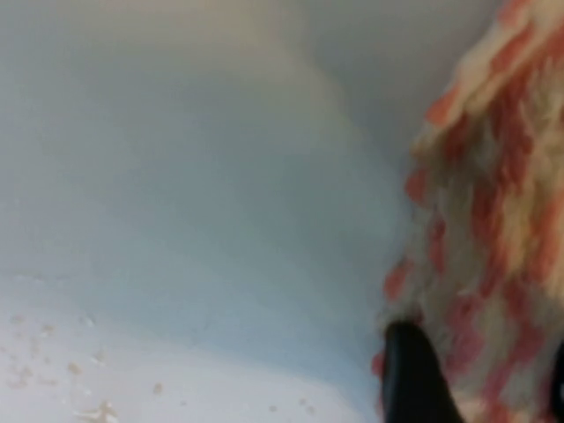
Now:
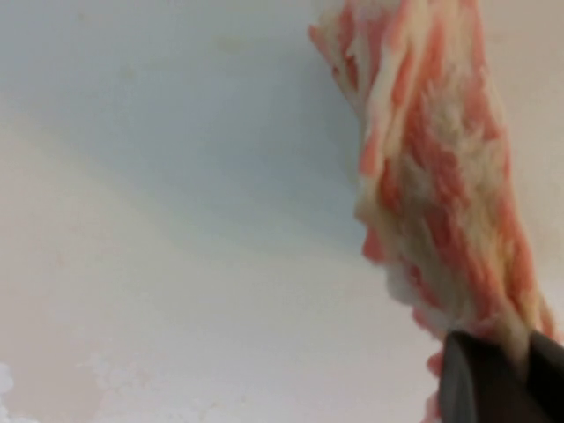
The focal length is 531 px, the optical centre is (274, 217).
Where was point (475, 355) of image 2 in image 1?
on the gripper
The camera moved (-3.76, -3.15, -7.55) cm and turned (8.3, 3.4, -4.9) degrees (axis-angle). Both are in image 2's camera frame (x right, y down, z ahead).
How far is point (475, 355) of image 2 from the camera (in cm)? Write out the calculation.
In image 1: it moves with the camera, so can't triangulate
Depth ≈ 9.8 cm
